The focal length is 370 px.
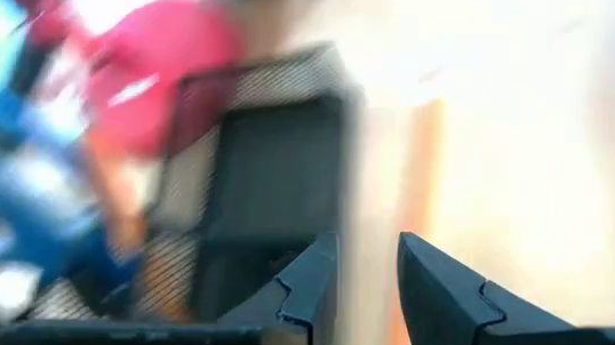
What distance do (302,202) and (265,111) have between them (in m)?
0.08

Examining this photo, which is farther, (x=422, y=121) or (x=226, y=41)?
(x=226, y=41)

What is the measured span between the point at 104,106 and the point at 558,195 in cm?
32.2

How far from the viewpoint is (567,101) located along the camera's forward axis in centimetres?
19.2

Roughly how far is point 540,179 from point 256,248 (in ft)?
0.54

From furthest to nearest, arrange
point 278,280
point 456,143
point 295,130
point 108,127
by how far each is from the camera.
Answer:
point 108,127 → point 295,130 → point 456,143 → point 278,280

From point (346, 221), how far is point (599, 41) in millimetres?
172

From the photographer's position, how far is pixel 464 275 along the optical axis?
0.244 ft

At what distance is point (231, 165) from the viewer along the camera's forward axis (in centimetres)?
26.4

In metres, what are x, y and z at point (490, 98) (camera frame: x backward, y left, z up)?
(-0.209, -0.106, 0.043)

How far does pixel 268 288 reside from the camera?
71 millimetres

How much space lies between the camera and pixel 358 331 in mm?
194

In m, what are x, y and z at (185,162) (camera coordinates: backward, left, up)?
(-0.282, 0.090, 0.007)

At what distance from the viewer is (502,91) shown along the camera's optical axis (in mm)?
208

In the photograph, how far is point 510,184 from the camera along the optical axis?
18.9cm

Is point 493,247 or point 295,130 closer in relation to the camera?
point 493,247

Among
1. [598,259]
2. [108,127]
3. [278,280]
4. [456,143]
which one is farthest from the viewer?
[108,127]

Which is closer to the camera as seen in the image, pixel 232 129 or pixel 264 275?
pixel 264 275

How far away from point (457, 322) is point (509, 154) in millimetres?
160

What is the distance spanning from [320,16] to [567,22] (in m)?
0.16

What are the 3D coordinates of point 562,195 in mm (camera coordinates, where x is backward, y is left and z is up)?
(-177, -129, -12)

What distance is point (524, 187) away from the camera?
0.610ft

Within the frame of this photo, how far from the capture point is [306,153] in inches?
9.58
